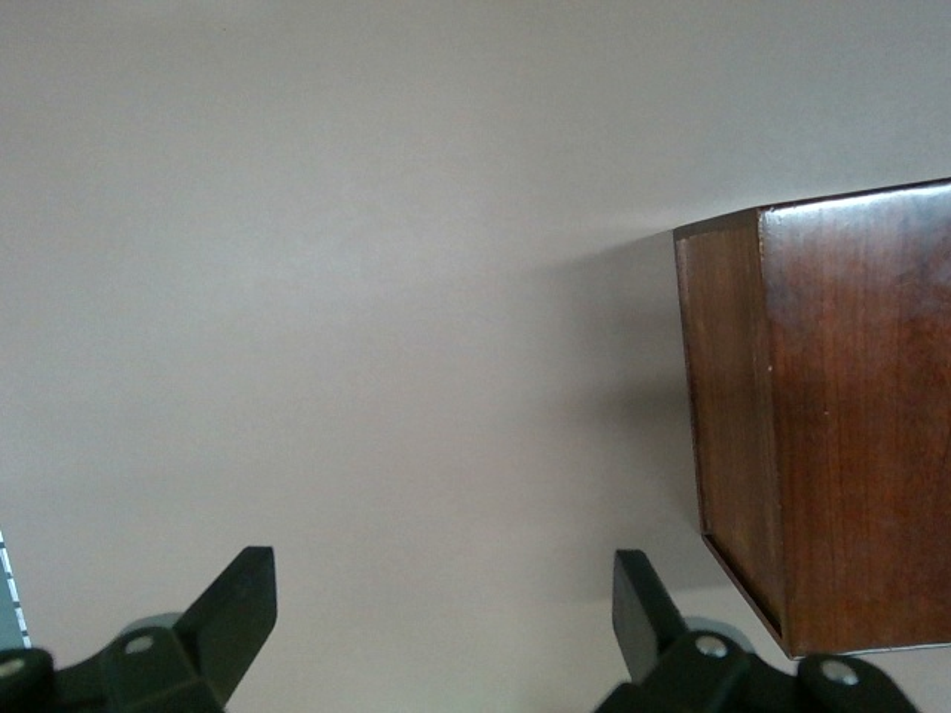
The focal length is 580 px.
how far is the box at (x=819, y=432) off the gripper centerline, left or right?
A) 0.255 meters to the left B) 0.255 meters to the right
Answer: B
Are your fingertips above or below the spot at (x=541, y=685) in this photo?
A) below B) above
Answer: B
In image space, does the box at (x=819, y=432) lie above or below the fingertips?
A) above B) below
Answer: A
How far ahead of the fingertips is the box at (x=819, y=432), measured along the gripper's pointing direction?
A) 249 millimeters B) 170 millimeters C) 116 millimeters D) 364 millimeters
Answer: A
